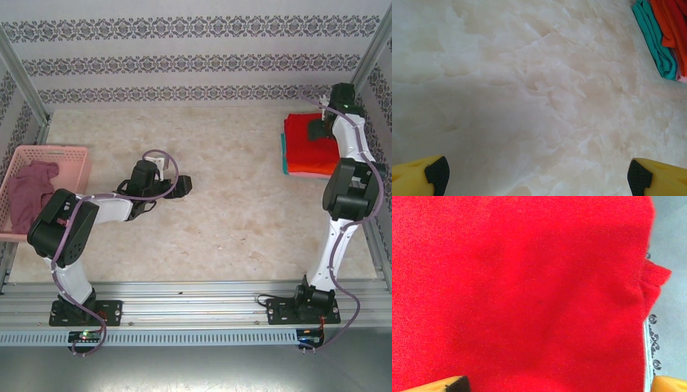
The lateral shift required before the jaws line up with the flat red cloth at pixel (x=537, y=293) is 1.3 cm left.
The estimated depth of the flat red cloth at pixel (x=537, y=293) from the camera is 12.7 cm.
